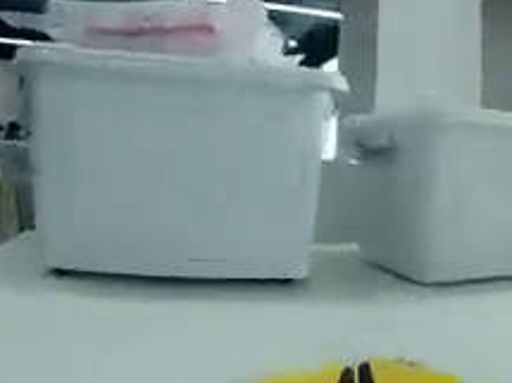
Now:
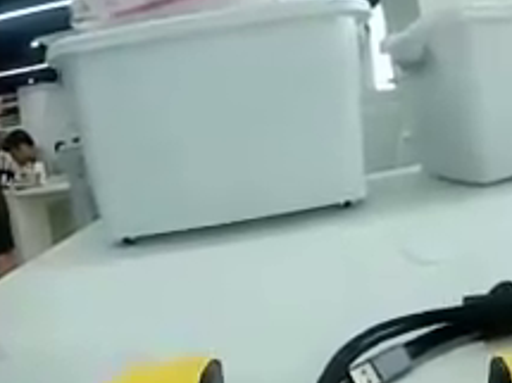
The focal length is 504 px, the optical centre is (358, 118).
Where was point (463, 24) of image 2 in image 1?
[433, 126]
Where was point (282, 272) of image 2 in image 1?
[224, 349]
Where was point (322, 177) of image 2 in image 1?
[269, 248]
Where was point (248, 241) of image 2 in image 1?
[185, 300]
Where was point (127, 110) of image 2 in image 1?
[84, 138]
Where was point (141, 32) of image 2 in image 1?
[116, 61]
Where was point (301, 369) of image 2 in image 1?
out of view
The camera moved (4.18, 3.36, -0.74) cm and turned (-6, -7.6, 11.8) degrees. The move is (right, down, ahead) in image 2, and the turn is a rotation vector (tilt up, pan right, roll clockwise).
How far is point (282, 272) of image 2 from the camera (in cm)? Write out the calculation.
In image 1: (224, 349)
Lens distortion: too large to triangulate
Estimated depth ≈ 40.7 cm
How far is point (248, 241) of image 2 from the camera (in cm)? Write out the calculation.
In image 1: (185, 300)
Lens distortion: too large to triangulate
Estimated depth ≈ 54.4 cm
